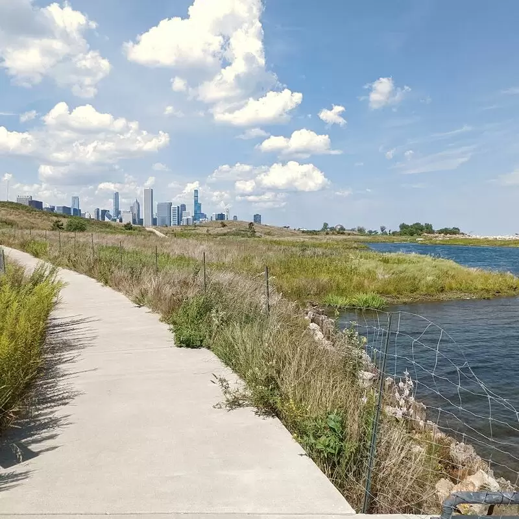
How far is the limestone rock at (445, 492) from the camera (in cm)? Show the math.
Endpoints: (454, 484), (438, 501)
Real size ≈ 22.4 cm
Size in pixels = √((454 - 438)² + (501 - 484)²) = 23 px
Focal length ≈ 450 px
Distance = focal length · real size / size in pixels = 450 · 22.4 / 23 = 438.3 cm
